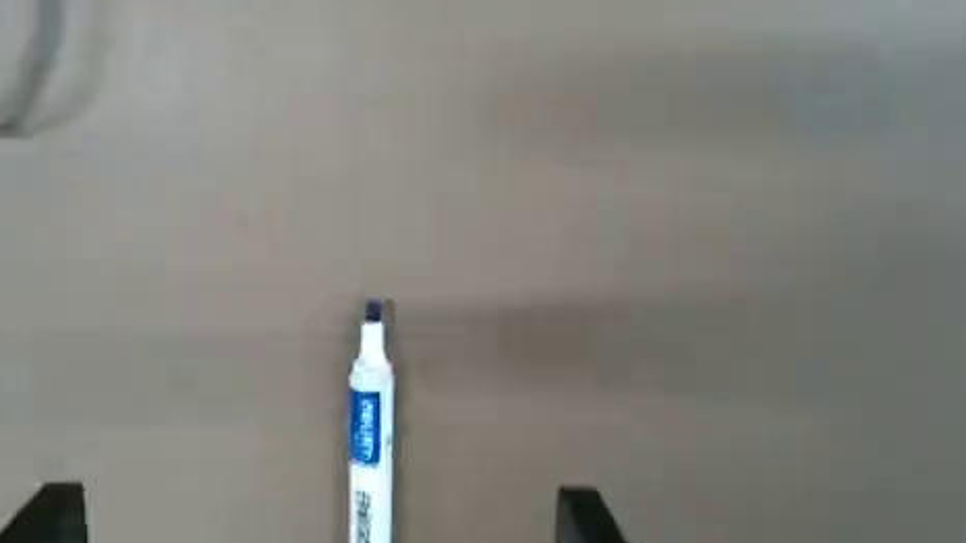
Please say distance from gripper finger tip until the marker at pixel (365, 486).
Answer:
14.8 centimetres
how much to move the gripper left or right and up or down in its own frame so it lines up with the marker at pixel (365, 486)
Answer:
right 0.5 centimetres, then down 5.9 centimetres
